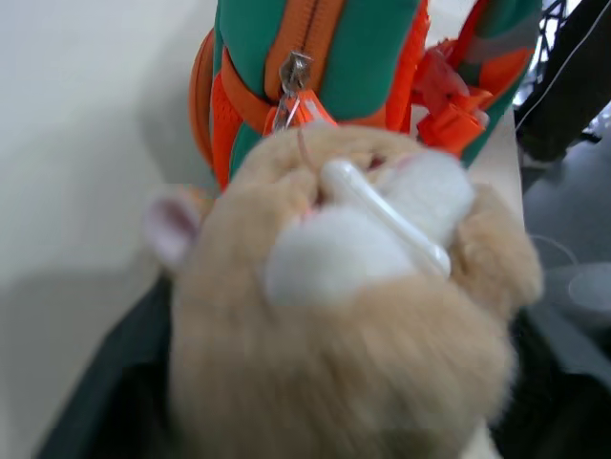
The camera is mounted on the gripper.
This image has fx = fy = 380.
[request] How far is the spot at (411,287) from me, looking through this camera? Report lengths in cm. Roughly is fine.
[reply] Roughly 6 cm.
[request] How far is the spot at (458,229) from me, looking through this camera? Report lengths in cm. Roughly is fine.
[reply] Roughly 7 cm.
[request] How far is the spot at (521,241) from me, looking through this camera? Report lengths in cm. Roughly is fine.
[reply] Roughly 7 cm.
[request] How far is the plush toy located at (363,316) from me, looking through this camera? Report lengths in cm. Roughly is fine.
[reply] Roughly 6 cm.
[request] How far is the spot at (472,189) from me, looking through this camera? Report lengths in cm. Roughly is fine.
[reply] Roughly 7 cm.
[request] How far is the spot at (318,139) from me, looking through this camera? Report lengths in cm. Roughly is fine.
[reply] Roughly 8 cm.
